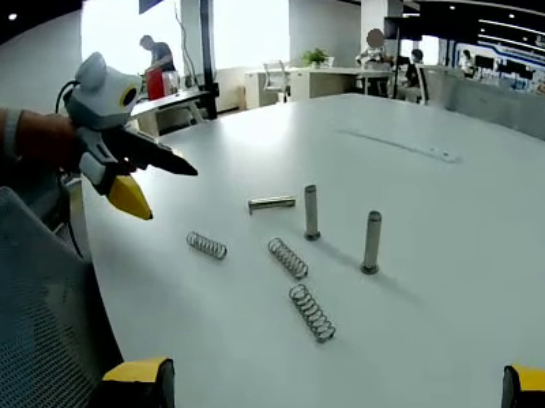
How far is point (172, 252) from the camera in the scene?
0.307 meters

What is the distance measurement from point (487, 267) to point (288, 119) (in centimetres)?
69.7

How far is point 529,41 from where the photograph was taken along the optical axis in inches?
125.94

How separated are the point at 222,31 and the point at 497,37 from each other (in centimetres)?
505.3

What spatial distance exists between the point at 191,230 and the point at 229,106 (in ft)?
15.032

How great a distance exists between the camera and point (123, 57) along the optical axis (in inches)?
134.99

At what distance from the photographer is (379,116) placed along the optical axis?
0.817m

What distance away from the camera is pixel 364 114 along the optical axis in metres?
0.838

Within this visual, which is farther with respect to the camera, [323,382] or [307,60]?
[307,60]

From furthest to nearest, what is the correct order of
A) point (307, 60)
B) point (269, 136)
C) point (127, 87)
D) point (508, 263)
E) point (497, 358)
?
point (307, 60)
point (269, 136)
point (127, 87)
point (508, 263)
point (497, 358)

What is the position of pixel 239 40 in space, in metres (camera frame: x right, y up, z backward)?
(-0.650, 2.635, -4.124)

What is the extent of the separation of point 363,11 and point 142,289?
222.23 inches

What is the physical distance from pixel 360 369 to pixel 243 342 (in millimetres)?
87

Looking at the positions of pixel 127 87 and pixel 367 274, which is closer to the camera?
pixel 367 274

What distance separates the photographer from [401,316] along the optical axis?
19.6 cm

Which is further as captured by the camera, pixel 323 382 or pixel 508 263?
pixel 508 263

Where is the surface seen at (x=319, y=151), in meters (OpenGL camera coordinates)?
(0.087, 0.101, -0.541)

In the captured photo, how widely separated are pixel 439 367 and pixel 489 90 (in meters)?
1.104

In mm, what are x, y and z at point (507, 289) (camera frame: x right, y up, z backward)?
(215, -77, -194)

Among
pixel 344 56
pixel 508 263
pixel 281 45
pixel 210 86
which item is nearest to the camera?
pixel 508 263

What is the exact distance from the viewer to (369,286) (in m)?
0.230

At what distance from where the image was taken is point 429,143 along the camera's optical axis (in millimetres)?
569

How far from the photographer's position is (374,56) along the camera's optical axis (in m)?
3.565
